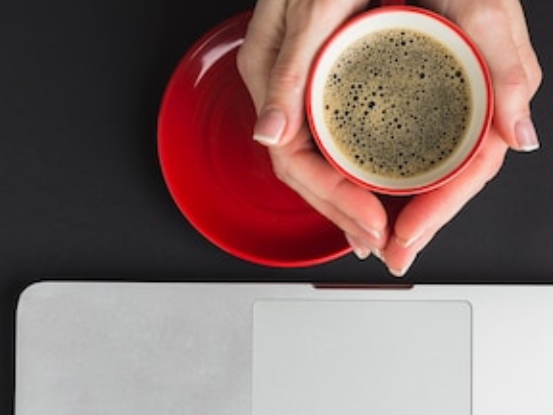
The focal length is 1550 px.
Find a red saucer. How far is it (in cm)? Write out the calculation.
Position in the image: (233, 164)
Edge pixels: (183, 58), (285, 266)
Span in pixels = sqrt((285 - 183)^2 + (266 - 58)^2) = 232 px
True span ≈ 11.1 cm
Distance from the camera = focal length * true span / span in pixels = 1550 * 11.1 / 232 = 74.2 cm
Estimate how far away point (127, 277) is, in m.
0.755
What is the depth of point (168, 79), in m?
0.758
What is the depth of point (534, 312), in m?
0.753
